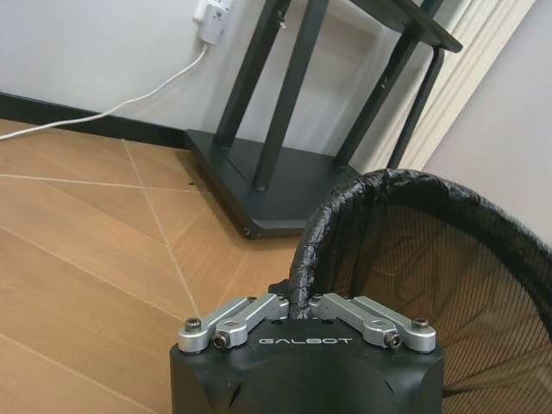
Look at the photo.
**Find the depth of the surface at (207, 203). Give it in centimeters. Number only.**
84.5

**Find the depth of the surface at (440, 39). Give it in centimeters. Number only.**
87.7

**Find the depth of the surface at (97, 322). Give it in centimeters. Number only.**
46.8

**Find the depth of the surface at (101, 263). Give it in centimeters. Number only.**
55.3

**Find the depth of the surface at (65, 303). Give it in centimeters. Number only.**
47.1

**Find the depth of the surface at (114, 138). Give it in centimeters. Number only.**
88.1

